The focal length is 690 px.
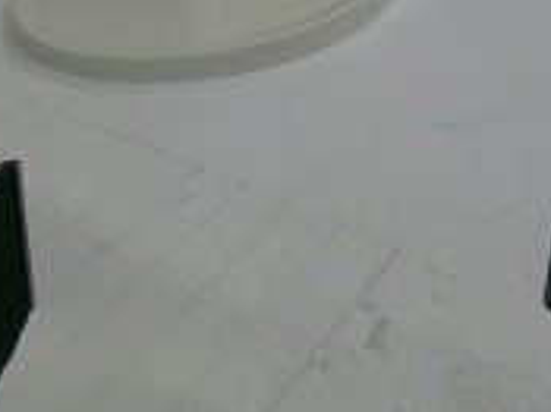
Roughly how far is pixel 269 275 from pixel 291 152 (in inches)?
2.33

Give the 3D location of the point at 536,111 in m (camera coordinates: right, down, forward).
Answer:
(0.092, -0.034, 0.250)

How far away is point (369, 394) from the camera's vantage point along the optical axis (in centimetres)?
16.8

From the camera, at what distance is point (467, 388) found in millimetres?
168

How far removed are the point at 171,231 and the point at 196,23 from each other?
0.415ft

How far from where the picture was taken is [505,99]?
25.7cm

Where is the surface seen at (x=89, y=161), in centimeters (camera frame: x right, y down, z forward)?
(-7.0, -1.7, 25.1)

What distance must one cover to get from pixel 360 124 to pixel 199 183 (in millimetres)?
64

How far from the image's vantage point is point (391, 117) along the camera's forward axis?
255mm

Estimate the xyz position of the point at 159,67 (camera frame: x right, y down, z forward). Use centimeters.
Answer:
(-5.0, -5.9, 28.7)

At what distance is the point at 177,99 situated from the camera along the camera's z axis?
279 millimetres

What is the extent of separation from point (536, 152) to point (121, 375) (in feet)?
0.494

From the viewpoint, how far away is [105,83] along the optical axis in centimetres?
29.5

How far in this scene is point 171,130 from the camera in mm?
262

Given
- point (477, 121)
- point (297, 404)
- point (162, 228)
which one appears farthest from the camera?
point (477, 121)

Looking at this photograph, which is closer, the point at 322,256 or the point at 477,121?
the point at 322,256

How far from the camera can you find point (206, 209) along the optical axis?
22.5 centimetres

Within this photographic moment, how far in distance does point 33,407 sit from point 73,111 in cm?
14.3

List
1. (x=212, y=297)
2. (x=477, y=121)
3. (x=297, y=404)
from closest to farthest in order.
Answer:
(x=297, y=404)
(x=212, y=297)
(x=477, y=121)

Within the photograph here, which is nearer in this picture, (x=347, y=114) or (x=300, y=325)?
(x=300, y=325)

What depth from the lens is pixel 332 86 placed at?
0.275 m

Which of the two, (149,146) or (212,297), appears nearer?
(212,297)
